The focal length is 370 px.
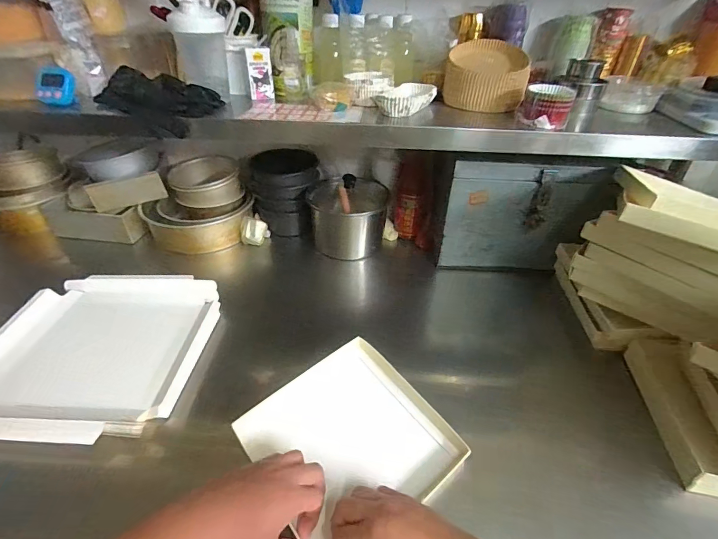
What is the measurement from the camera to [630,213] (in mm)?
479

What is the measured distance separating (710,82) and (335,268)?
79.7cm

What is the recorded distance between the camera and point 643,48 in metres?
0.75

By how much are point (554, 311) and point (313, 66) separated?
719mm

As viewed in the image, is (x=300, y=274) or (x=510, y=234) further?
(x=300, y=274)

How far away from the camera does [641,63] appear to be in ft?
2.47

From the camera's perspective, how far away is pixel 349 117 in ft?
2.12

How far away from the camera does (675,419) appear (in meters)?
0.51

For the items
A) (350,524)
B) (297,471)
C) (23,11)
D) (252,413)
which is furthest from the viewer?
(23,11)

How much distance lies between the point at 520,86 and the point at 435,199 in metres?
0.28

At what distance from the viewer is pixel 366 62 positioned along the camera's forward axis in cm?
73.9

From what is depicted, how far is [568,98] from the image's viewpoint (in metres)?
0.60

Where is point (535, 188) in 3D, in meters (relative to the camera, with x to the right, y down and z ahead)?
(0.336, -0.154, 0.710)

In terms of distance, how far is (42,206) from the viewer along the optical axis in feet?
2.86

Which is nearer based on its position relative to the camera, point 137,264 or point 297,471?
point 297,471

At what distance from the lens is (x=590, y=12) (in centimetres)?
72.8

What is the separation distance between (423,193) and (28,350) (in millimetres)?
795

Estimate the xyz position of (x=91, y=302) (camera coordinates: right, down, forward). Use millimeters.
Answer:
(-508, 62, 711)

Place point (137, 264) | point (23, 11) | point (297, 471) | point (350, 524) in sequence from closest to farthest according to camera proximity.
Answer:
point (350, 524), point (297, 471), point (23, 11), point (137, 264)

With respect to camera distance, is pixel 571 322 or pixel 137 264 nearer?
pixel 571 322

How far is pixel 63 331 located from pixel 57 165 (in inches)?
22.33

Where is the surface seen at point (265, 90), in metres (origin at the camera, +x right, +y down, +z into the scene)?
(-0.184, -0.353, 0.738)

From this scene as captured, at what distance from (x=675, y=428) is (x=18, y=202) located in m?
1.32
